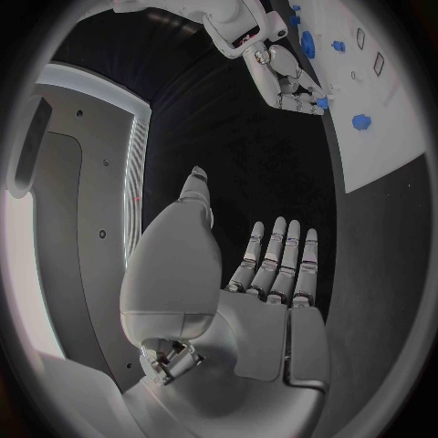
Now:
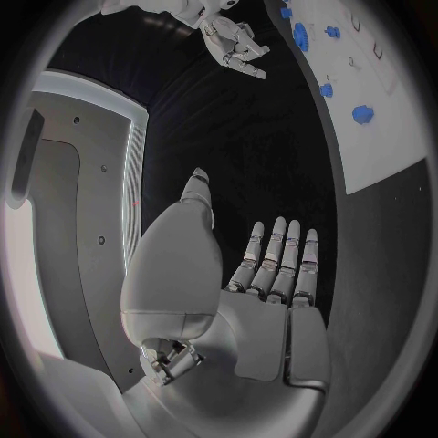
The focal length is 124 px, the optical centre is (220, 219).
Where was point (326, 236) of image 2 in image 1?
[326, 234]
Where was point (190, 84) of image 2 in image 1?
[194, 81]
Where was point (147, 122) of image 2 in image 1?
[150, 118]
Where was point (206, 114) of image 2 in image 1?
[210, 112]
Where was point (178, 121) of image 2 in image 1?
[181, 118]
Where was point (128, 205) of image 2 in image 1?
[129, 200]
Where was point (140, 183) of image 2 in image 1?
[142, 179]
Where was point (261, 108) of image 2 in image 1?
[265, 108]
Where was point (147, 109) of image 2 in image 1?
[150, 104]
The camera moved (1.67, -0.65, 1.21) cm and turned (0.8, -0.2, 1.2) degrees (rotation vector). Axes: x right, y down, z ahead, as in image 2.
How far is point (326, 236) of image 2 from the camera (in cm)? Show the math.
Same point in image 1: (326, 234)
Lens distortion: too large to triangulate
Depth by eye ≈ 41.1 cm
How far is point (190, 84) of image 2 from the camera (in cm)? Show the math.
Same point in image 1: (194, 81)
Lens distortion: too large to triangulate
Depth by eye ≈ 91.2 cm
